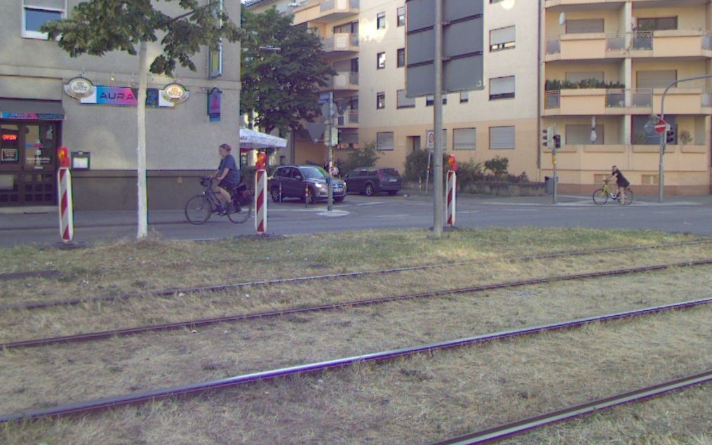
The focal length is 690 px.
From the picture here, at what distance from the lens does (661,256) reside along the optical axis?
10493 mm

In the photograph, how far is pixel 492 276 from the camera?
8.43m

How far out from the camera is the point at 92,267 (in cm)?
806

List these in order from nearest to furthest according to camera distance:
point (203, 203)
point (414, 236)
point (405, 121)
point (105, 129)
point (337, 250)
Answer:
point (337, 250) → point (414, 236) → point (203, 203) → point (105, 129) → point (405, 121)

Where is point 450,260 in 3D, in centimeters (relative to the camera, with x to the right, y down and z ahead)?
(124, 46, 940)

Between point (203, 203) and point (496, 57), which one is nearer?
point (203, 203)

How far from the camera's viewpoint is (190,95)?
20920mm

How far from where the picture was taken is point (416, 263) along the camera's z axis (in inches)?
358

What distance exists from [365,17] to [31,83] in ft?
115

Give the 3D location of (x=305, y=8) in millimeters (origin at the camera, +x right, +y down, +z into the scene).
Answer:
(-4013, -16201, 53333)

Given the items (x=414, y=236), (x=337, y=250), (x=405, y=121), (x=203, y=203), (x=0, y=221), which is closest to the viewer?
(x=337, y=250)

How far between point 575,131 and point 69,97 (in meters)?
28.3

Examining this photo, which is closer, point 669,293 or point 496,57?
point 669,293

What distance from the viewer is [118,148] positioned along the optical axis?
64.6 ft

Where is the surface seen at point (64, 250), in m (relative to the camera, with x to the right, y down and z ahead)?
(-3.97, 0.38, 9.21)

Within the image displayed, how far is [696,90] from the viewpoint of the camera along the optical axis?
117 ft

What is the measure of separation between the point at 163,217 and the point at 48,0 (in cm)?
692

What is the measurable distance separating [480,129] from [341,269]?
34631mm

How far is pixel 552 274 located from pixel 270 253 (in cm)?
358

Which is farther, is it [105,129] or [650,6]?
[650,6]

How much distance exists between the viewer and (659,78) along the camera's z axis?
1484 inches

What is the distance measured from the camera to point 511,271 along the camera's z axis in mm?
8666

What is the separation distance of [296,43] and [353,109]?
7061 millimetres
